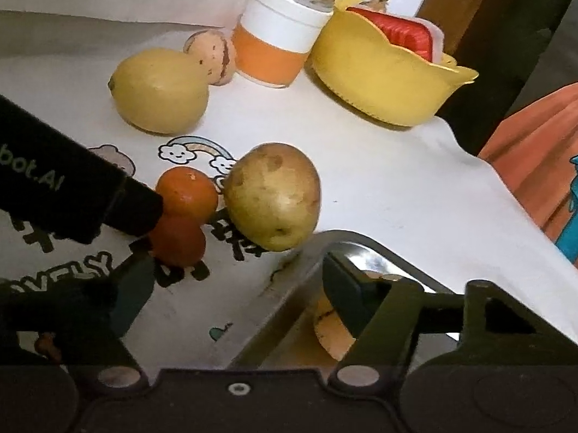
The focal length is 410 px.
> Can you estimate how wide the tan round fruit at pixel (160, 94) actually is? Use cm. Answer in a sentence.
For the tan round fruit at pixel (160, 94), the width is 6.2 cm.
